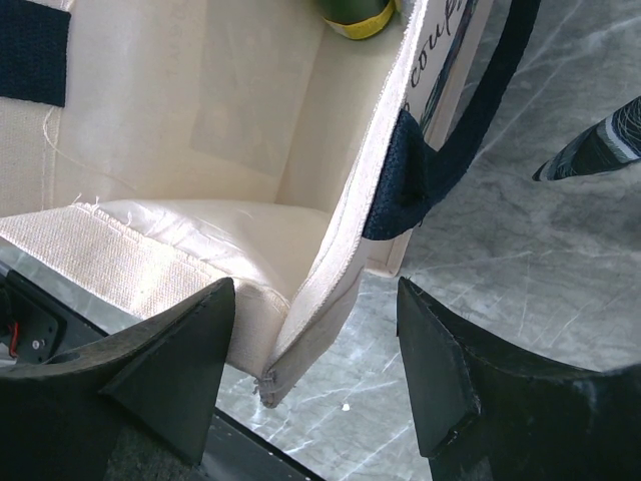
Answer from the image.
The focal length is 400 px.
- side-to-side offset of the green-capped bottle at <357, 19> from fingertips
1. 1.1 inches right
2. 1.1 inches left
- 1. 1.1 inches right
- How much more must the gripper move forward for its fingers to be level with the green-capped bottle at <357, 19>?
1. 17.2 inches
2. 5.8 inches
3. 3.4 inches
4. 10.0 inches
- 4. 10.0 inches
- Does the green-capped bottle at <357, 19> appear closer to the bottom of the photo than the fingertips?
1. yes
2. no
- 2. no
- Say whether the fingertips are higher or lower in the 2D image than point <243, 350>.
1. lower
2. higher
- 2. higher
